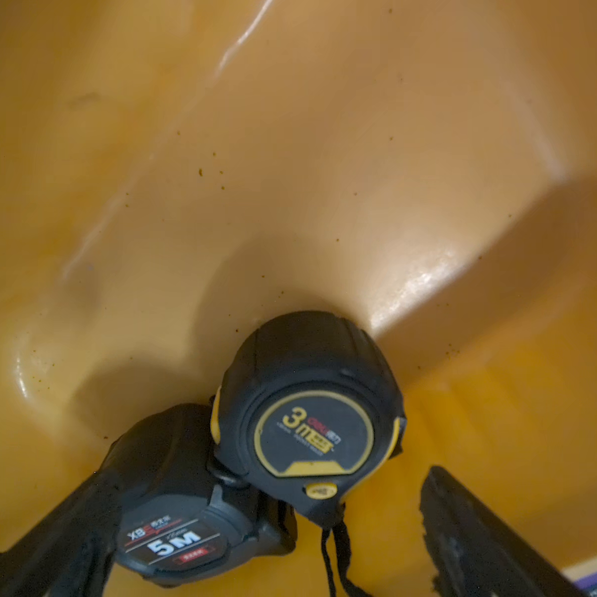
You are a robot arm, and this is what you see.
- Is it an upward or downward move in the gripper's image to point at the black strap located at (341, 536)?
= down
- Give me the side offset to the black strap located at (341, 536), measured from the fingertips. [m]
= 0.026 right
